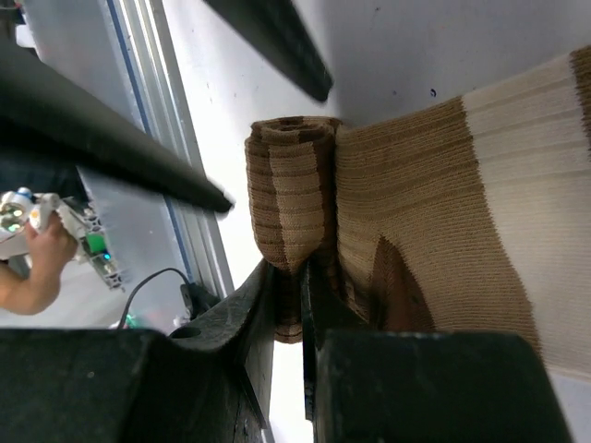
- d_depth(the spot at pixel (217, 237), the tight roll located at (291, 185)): 142 mm
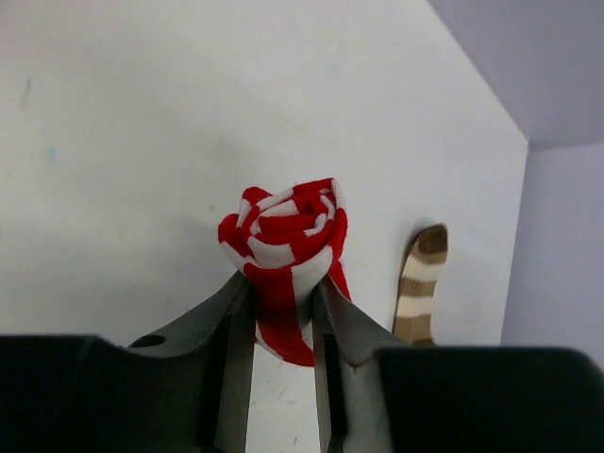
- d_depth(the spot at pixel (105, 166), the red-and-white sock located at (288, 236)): 102 mm
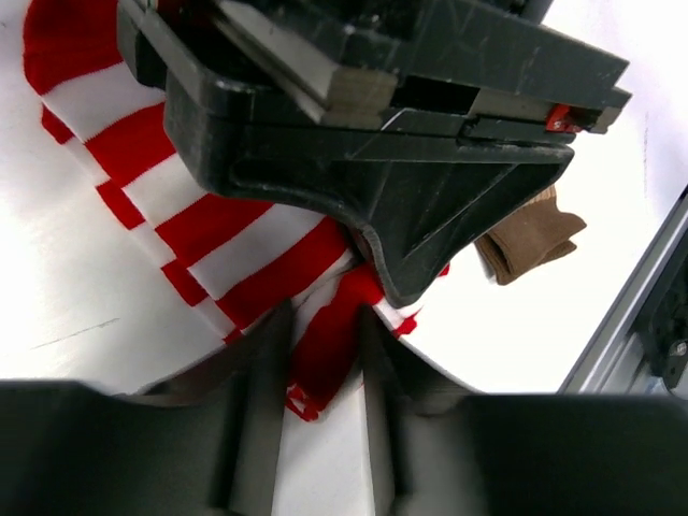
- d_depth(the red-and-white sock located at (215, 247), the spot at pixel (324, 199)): 58 mm
